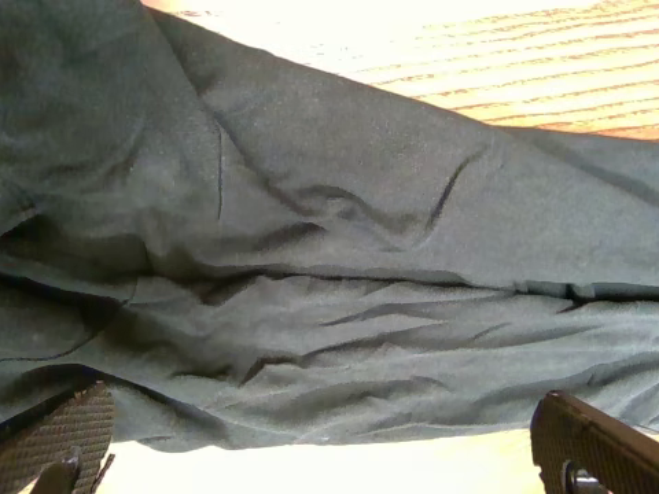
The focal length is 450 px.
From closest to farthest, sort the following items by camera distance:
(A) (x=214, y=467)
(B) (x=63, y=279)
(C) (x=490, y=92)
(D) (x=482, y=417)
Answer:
(B) (x=63, y=279) → (C) (x=490, y=92) → (A) (x=214, y=467) → (D) (x=482, y=417)

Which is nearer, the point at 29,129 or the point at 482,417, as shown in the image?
the point at 29,129

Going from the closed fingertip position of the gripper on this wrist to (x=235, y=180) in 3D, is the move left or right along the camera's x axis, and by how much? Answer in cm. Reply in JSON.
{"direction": "left", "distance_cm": 4.1}

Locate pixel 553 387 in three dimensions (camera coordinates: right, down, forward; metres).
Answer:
(0.162, 0.102, 0.322)

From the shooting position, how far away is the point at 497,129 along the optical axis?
231 millimetres

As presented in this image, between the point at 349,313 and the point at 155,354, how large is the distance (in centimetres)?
10.2

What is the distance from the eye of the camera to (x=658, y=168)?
27.4 centimetres

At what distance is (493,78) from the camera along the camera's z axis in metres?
0.223

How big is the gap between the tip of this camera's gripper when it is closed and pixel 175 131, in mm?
139

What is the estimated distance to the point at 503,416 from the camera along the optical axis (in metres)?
0.310

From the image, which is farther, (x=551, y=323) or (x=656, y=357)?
(x=656, y=357)

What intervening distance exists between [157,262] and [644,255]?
0.291 metres

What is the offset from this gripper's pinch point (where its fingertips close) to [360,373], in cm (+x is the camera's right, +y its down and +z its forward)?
(2.0, 4.2, 17.2)

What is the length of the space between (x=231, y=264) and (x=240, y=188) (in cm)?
3.7

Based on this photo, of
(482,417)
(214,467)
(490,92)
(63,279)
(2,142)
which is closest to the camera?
(2,142)

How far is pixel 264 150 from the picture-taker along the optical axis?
0.201 meters

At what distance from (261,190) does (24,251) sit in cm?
10.4

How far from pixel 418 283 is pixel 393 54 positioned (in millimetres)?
121

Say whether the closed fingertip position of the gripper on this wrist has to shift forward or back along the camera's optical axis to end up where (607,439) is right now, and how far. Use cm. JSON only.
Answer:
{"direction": "back", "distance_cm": 2.3}

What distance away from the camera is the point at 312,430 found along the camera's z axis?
0.266 metres

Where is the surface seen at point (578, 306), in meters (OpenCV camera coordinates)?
(0.161, 0.039, 0.287)

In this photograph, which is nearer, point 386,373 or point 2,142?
point 2,142

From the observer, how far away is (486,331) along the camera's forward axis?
278 mm

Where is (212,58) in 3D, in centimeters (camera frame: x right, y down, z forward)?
(-4.8, -7.7, 18.1)

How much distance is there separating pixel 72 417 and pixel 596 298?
313mm

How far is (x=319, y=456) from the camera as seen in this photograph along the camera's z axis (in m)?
0.290

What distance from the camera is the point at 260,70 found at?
18.8 centimetres
